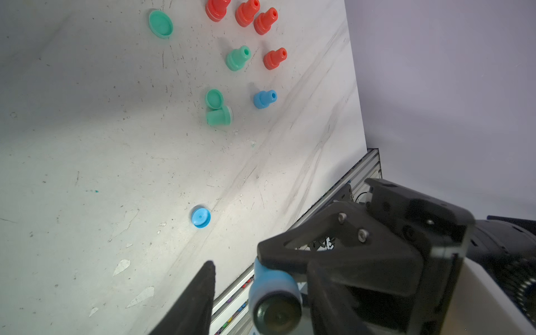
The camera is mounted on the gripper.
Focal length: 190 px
Query: Is it the loose blue cap seen at (x=200, y=217) or the standing blue stamp seen at (x=264, y=99) that is closer to the gripper's fingertips?
Result: loose blue cap
Query: Which way must the tipped green stamp seen at (x=219, y=117) move, left or right in the image, to line up with the gripper?
Result: right
Query: Down or up in the picture: which way must the loose blue cap seen at (x=200, y=217) go to end up at the tipped green stamp seen at (x=219, y=117)?
Result: up
Query: Assess: does a 10 cm forward motion of the gripper take the fingertips past the tipped green stamp seen at (x=219, y=117)? Write 1 for yes and 0 for no.
Result: 0
